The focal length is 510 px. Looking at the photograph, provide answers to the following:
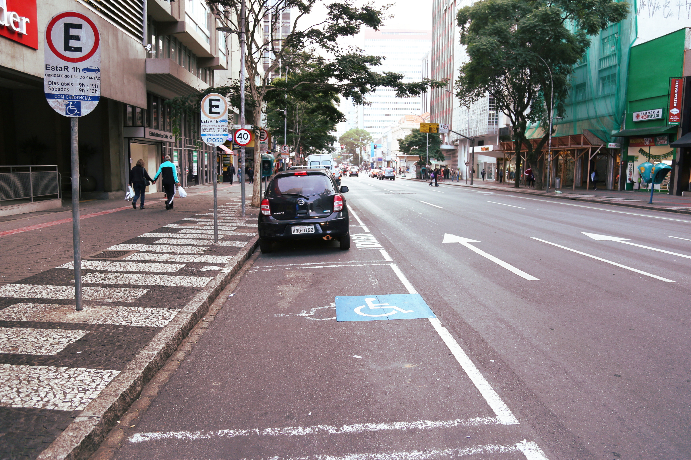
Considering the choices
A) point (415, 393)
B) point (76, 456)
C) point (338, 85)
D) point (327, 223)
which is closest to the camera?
point (76, 456)

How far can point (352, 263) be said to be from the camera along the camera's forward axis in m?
9.00

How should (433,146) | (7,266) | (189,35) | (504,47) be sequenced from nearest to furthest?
(7,266)
(189,35)
(504,47)
(433,146)

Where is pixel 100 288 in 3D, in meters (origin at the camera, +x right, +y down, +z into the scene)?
(-3.15, 0.75, 6.63)

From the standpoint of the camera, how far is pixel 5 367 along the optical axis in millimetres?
3972

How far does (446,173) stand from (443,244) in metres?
64.2

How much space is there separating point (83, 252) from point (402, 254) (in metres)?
5.82

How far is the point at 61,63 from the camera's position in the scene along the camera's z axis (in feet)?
17.1

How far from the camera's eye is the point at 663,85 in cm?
3049

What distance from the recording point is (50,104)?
524 centimetres

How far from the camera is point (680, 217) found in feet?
59.4

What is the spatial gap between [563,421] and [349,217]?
10.3m

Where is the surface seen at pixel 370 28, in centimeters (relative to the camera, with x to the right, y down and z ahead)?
(97, -776, 1978)

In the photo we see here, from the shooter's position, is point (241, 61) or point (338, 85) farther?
point (338, 85)

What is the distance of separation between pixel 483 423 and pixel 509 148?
4996 cm

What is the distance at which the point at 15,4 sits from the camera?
42.1 feet

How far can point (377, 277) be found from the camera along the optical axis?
7.76 m

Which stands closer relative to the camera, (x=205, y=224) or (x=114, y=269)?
(x=114, y=269)

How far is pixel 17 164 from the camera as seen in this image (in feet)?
67.3

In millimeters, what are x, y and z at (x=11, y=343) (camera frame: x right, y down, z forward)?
(-2898, 989, 4477)

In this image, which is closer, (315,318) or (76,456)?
(76,456)

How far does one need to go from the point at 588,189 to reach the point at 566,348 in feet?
125

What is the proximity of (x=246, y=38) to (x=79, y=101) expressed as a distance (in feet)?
47.8
